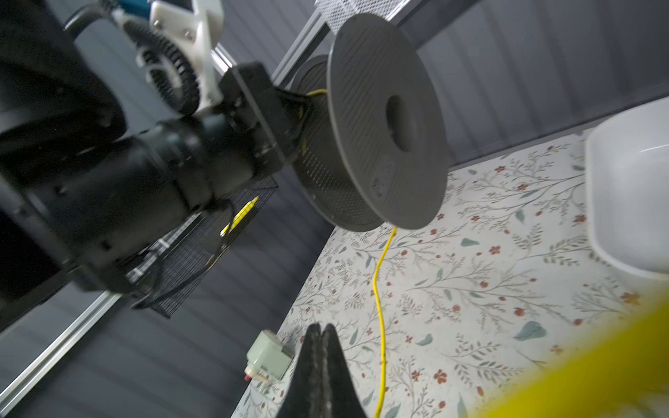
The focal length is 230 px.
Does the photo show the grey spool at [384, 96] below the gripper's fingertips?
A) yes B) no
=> B) no
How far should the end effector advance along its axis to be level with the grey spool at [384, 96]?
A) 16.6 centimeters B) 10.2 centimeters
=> A) 16.6 centimeters
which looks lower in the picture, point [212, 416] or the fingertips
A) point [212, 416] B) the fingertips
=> A) point [212, 416]
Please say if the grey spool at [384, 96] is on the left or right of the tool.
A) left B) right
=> B) right
